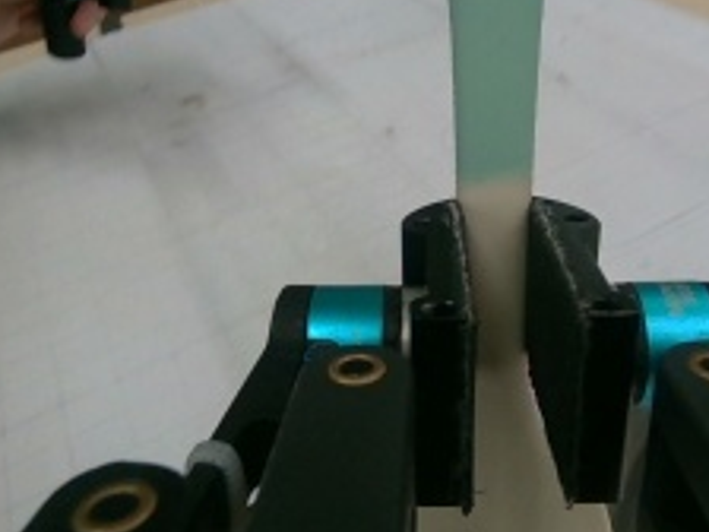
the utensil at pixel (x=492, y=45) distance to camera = 87 mm
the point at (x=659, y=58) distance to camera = 428 mm
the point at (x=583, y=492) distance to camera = 77 mm
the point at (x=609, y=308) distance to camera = 71 mm
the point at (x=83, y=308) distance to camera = 348 mm
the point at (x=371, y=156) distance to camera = 401 mm
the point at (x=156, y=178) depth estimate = 425 mm
